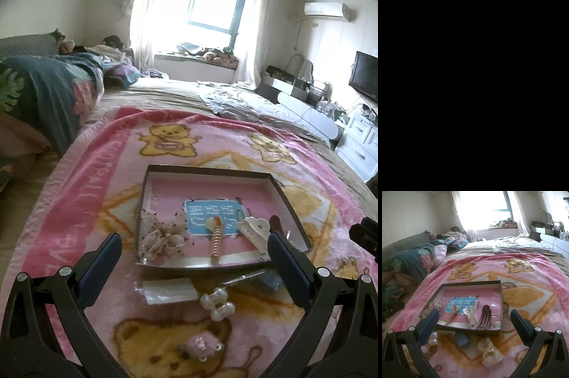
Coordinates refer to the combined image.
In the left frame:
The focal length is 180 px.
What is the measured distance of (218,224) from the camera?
0.991 ft

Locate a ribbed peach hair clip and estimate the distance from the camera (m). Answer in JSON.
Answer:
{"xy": [216, 241], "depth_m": 0.279}

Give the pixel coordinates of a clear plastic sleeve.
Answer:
(169,291)

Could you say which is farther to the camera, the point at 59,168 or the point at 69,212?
the point at 59,168

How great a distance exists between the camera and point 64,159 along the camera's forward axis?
0.360 meters

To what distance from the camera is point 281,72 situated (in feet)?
7.254

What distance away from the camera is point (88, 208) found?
1.007ft

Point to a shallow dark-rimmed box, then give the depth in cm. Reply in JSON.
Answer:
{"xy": [207, 171], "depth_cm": 40.1}

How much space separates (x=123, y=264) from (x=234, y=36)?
3634 millimetres

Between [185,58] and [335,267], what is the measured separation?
9.547ft

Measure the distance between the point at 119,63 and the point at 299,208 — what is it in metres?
1.529

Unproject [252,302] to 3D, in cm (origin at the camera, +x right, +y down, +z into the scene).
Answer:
(9.3, 17.1, 21.5)

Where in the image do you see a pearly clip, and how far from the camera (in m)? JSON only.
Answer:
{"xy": [217, 299], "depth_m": 0.194}

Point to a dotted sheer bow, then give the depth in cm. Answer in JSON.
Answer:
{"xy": [165, 235], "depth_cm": 26.8}

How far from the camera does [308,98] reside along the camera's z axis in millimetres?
1782

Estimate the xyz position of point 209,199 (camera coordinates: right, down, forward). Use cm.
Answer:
(4.3, 2.3, 37.1)

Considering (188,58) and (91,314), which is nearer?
(91,314)

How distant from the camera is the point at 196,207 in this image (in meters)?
0.349

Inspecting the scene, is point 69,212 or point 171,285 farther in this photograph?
point 69,212

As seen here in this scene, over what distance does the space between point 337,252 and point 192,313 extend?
35.5 cm

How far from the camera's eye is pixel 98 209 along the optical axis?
1.020 feet

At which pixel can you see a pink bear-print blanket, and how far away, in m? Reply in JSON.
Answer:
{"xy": [83, 192], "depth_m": 0.334}

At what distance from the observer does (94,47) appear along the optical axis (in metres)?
1.427
